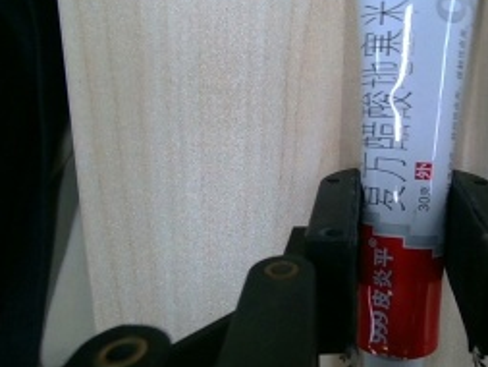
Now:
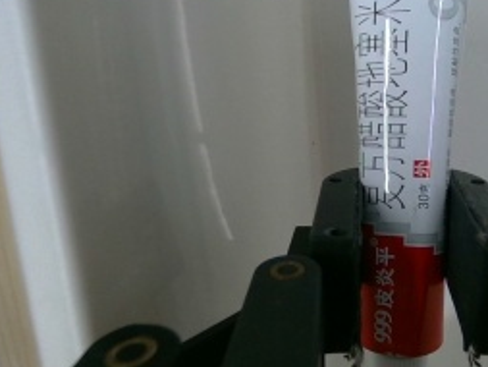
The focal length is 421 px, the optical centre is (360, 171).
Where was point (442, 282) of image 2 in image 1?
on the gripper
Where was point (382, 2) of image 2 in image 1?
moved
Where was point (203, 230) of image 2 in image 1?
out of view
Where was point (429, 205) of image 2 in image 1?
moved
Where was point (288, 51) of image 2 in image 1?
out of view
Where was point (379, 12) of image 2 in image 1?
moved
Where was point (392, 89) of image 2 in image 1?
moved
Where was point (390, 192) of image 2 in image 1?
moved
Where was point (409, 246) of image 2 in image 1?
moved
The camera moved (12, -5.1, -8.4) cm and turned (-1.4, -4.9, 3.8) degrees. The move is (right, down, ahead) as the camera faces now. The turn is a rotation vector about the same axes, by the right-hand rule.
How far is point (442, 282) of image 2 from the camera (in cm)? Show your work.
Match in image 1: it moves with the camera, so can't triangulate
Depth by eye ≈ 9.8 cm
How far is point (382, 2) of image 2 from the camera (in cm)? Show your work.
Match in image 1: it moved, so can't triangulate
Depth by eye ≈ 8.2 cm
